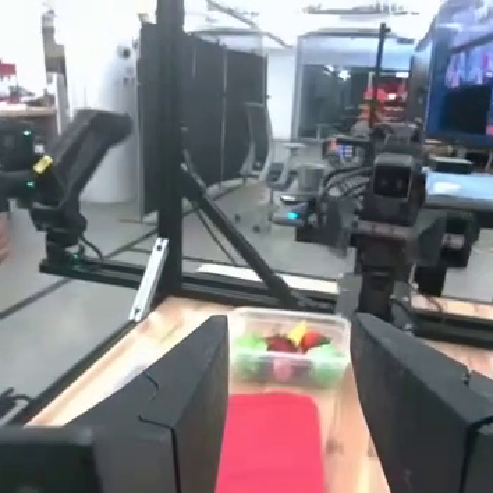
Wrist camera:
remaining stroke from the jaw tips to the red cloth located at (272, 447): 266 millimetres
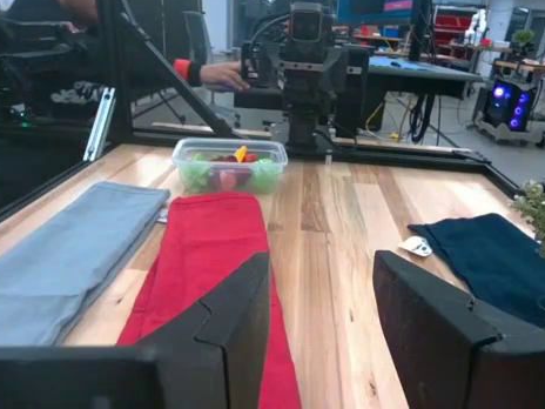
remaining stroke from the jaw tips to the red cloth located at (216, 234): 308 millimetres
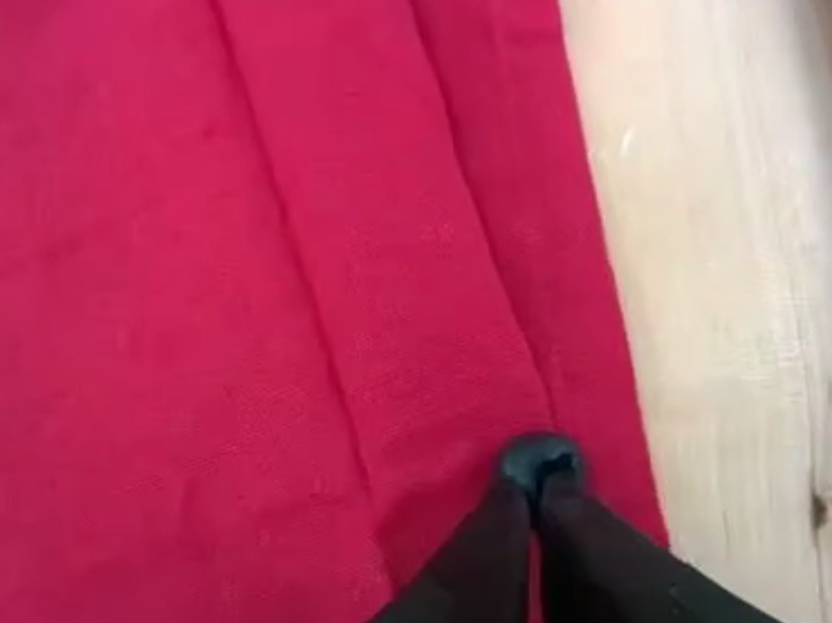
remaining stroke from the jaw tips to the red cloth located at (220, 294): 31 millimetres
